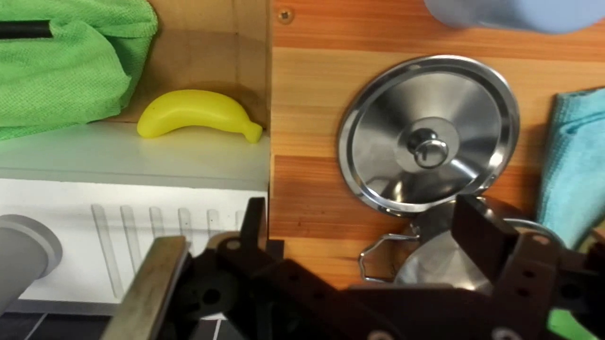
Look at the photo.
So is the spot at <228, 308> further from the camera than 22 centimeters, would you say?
No
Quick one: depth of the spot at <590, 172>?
About 19 centimeters from the camera.
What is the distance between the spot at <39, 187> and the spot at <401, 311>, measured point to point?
It's about 23 centimeters.
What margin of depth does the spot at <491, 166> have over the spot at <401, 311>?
Depth difference is 12 centimeters.
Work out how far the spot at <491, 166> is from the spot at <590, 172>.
It's about 5 centimeters.
